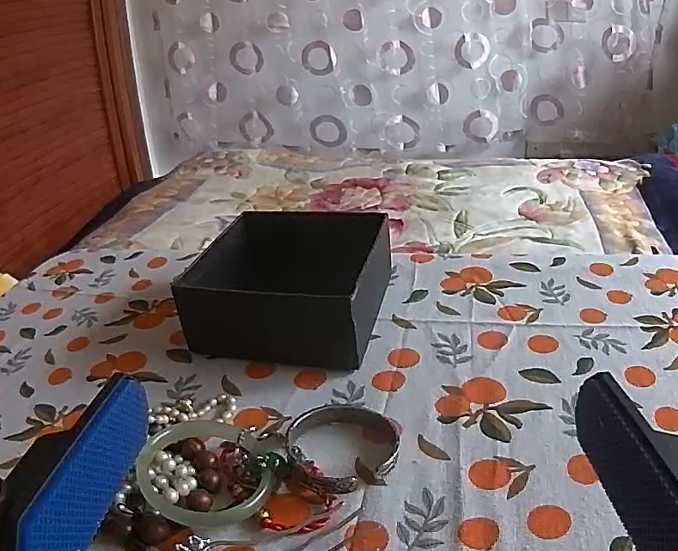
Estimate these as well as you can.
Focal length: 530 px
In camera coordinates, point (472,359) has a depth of 33.7 centimetres.
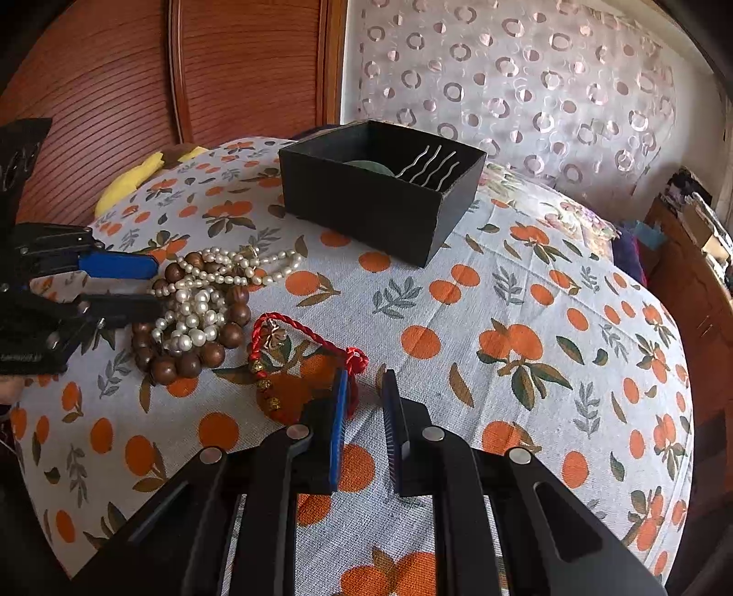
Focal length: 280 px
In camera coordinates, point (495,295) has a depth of 17.4 centimetres.
